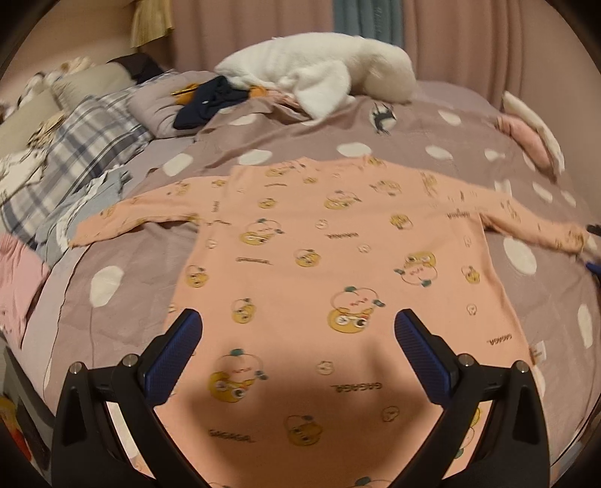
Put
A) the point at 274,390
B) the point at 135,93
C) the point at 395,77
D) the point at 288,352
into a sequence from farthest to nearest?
the point at 135,93, the point at 395,77, the point at 288,352, the point at 274,390

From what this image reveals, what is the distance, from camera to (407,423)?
0.359 feet

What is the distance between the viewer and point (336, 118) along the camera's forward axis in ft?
1.551

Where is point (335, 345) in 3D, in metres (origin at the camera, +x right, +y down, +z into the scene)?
(0.026, 0.075, 0.162)

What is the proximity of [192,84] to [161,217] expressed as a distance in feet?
2.019

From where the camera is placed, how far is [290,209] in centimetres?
28.7

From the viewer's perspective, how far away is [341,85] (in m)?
0.435

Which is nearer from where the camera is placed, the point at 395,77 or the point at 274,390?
the point at 274,390

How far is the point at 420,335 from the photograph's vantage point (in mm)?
83

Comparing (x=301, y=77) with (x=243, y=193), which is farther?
(x=301, y=77)

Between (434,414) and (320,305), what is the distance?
0.430 ft

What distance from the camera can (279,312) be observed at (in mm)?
187

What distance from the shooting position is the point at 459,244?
21.7 centimetres

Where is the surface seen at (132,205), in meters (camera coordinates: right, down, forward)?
(-0.297, -0.071, 0.322)

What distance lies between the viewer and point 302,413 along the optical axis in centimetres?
12.6

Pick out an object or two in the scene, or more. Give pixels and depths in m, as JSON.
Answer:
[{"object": "dotted bed cover", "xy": [124, 263], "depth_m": 0.244}]

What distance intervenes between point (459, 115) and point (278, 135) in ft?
1.667

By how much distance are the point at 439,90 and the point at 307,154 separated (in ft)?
2.965
